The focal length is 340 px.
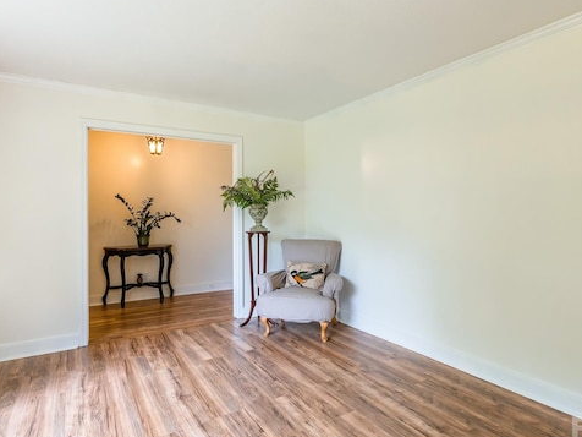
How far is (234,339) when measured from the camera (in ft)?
11.4

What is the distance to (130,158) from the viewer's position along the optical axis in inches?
205

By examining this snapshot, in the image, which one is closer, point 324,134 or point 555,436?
point 555,436

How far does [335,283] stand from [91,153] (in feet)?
12.9

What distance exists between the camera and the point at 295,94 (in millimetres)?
3582

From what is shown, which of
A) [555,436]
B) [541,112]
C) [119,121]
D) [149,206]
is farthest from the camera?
[149,206]

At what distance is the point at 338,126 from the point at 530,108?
2.11 metres

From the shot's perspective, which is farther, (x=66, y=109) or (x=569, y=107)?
(x=66, y=109)

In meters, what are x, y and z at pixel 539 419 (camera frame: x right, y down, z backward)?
(1.54, 1.24, -2.01)

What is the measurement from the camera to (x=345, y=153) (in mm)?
3979

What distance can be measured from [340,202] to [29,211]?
3066mm

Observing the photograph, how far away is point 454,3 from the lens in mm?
1974

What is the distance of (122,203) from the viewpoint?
16.9ft

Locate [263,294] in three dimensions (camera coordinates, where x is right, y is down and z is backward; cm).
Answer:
(-28, 80, -359)

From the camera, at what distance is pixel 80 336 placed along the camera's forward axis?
336 cm

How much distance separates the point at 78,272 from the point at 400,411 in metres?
3.09

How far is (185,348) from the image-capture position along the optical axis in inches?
129

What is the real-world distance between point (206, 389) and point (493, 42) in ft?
10.6

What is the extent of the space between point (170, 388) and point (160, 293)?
2.78 metres

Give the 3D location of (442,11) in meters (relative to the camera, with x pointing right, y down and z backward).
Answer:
(0.92, -1.24, -2.06)

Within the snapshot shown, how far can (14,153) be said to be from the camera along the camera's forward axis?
3.16 meters

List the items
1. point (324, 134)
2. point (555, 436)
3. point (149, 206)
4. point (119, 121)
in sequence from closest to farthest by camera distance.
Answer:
point (555, 436) < point (119, 121) < point (324, 134) < point (149, 206)

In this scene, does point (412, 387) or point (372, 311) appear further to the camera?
point (372, 311)
